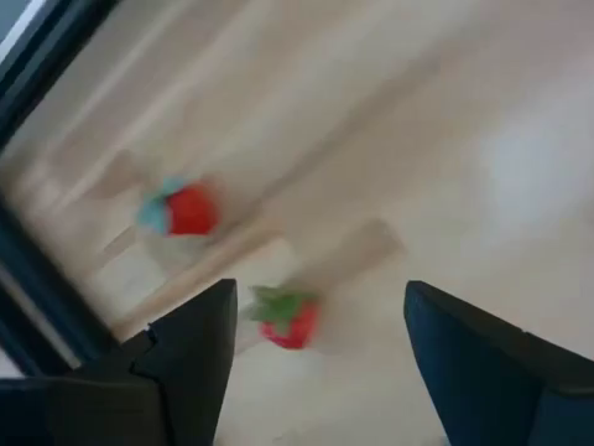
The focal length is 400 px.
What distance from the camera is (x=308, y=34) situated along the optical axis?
0.214 m

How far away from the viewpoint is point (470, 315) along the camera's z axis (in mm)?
84

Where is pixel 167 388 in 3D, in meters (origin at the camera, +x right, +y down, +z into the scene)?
(-0.019, 0.025, 0.059)

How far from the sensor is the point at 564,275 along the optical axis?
210 mm

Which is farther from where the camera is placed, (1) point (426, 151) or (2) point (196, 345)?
(1) point (426, 151)

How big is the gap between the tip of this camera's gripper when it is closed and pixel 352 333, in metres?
0.143

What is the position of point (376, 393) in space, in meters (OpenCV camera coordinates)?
(0.049, 0.105, 0.246)

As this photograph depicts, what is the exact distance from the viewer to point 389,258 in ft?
0.748

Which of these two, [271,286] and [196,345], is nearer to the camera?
[196,345]

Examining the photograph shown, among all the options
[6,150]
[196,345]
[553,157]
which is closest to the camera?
[196,345]

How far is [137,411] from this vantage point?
5.0 cm

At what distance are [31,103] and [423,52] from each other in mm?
248

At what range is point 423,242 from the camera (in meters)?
0.222

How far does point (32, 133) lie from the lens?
265 millimetres

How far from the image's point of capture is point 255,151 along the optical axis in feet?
0.763

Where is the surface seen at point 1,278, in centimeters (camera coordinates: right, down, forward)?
(-21.7, 4.0, 28.5)

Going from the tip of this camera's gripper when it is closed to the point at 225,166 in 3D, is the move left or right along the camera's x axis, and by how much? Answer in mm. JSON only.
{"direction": "left", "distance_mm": 50}

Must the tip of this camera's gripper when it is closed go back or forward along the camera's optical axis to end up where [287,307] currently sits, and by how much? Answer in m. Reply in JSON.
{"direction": "forward", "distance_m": 0.128}

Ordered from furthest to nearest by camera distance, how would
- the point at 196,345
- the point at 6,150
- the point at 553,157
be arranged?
the point at 6,150, the point at 553,157, the point at 196,345

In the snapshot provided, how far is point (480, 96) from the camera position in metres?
0.201

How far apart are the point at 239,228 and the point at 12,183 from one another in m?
0.172

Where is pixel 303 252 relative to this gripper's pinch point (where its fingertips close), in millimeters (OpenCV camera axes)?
(-3, -3, 129)

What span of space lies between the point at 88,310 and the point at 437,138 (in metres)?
0.258

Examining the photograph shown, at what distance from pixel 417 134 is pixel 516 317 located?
0.113m

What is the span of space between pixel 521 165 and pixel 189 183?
0.604ft

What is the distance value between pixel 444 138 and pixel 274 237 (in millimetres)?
109
